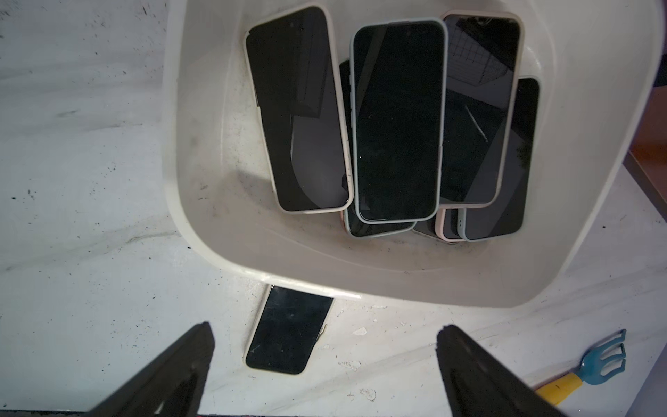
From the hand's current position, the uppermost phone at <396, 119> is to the right.
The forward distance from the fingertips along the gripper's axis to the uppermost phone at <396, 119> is 138 millimeters.
